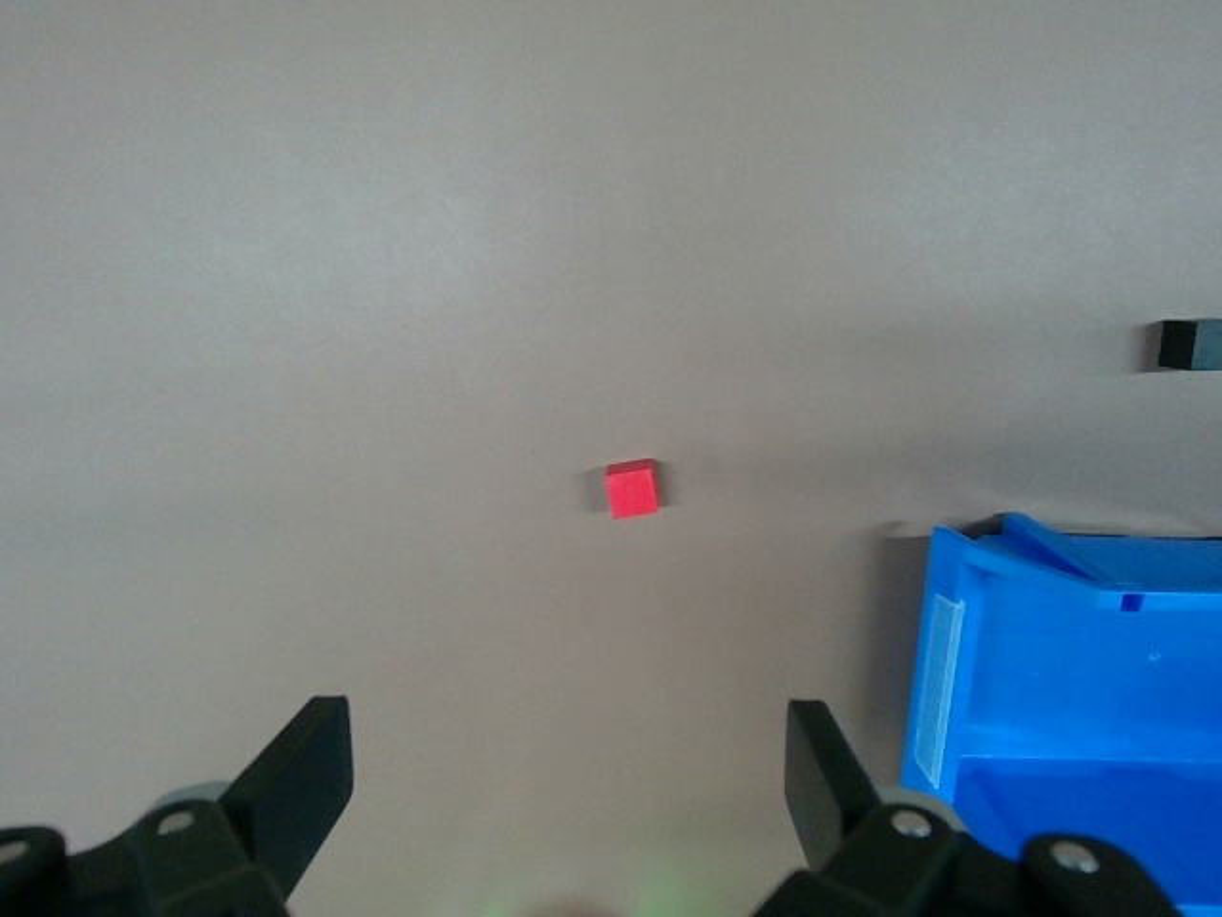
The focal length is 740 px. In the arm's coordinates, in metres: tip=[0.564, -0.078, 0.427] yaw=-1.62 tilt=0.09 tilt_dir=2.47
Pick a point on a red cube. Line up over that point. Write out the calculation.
Red cube: pixel (631, 478)
Spot straight below the gripper: (633, 455)
Gap right in the picture ≈ -0.001 m
Gap up in the picture ≈ -0.014 m
Picture right, in the arm's axes = (cos(yaw), sin(yaw)) = (cos(-1.62), sin(-1.62)) = (-0.049, -0.999)
Picture up, in the arm's axes = (-sin(yaw), cos(yaw)) = (0.999, -0.049)
Move = gap right * picture right + gap up * picture up = -0.001 * (-0.049, -0.999) + (-0.014) * (0.999, -0.049) = (-0.014, 0.002) m
Target = tip + move = (0.564, -0.078) + (-0.014, 0.002) = (0.550, -0.076) m
Length of the move = sqrt((-0.014)^2 + 0.002^2) = 0.014 m
Already lined up (within 0.02 m)? 0.014 < 0.02, so yes
